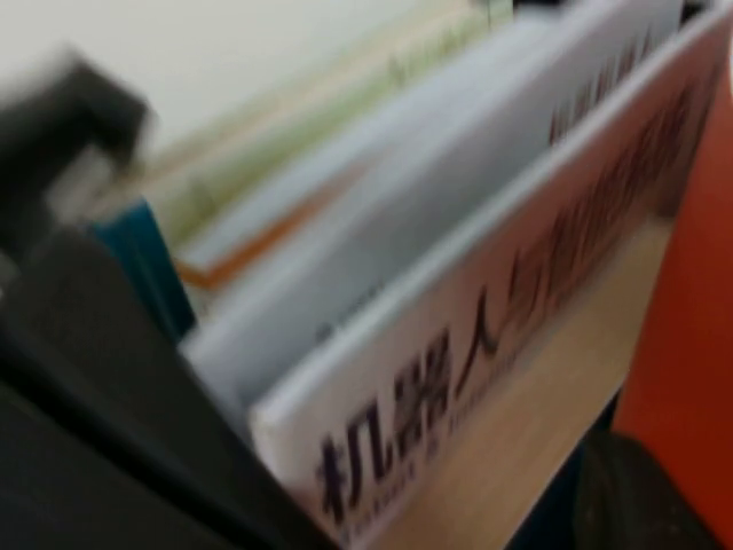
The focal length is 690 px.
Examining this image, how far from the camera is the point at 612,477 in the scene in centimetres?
9.3

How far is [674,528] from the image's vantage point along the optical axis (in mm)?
80

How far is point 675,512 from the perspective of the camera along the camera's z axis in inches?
3.29

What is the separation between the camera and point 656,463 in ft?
0.319

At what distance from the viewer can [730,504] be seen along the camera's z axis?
89mm

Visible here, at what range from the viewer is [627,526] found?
80 mm
